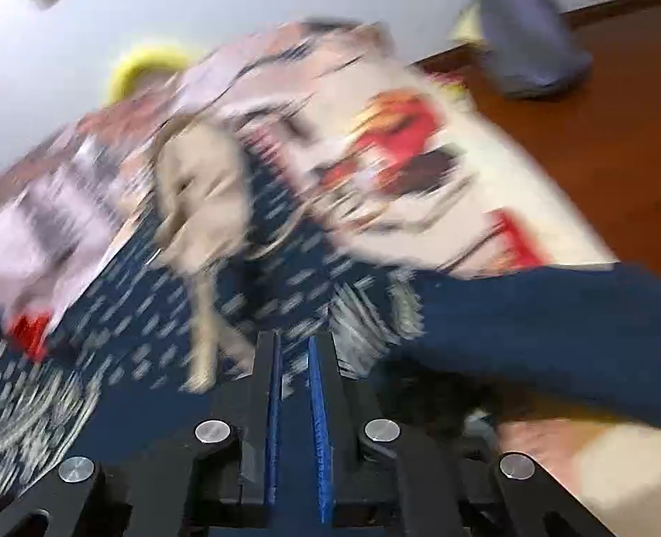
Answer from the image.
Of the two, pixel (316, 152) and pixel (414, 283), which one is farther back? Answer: pixel (316, 152)
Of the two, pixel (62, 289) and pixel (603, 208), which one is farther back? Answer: pixel (603, 208)
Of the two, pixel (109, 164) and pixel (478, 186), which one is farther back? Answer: pixel (109, 164)
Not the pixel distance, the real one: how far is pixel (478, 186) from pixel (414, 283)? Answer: 14.8 cm
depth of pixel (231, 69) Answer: 62.3 cm
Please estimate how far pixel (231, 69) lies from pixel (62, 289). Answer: 43.4 cm
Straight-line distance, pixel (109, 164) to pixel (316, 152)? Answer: 37.5 cm
